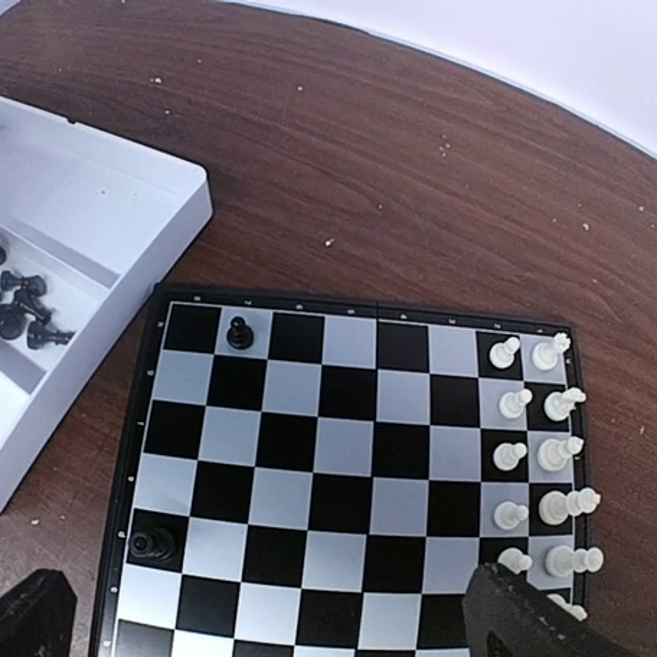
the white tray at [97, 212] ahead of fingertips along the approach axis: 299 millimetres
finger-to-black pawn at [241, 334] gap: 200 millimetres
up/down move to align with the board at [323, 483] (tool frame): Down by 84 millimetres
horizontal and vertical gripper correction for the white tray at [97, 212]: Left by 129 millimetres and up by 37 millimetres
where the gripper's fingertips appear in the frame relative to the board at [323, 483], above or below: Below
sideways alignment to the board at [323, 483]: Right by 31 millimetres
